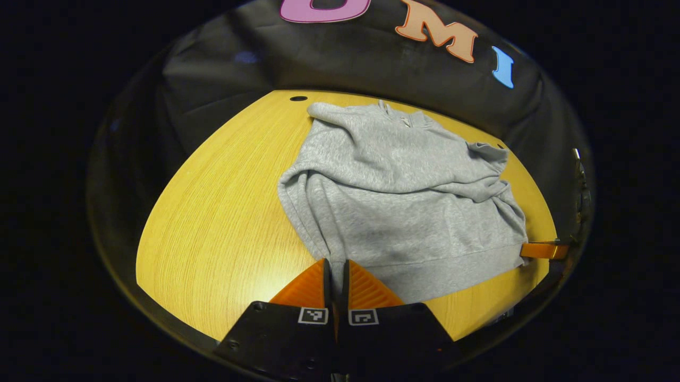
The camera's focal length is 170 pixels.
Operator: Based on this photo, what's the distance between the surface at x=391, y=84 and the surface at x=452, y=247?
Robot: I'd say 53.4 cm.
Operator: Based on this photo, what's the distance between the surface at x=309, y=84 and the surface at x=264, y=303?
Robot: I'd say 59.6 cm.
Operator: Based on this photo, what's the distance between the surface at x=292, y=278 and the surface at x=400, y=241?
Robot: I'd say 11.2 cm.
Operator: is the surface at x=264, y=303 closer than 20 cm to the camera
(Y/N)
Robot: Y
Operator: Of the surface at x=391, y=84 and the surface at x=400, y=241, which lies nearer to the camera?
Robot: Pretty sure it's the surface at x=400, y=241.
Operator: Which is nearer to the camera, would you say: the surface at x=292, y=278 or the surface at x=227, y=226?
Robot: It looks like the surface at x=292, y=278 is nearer.
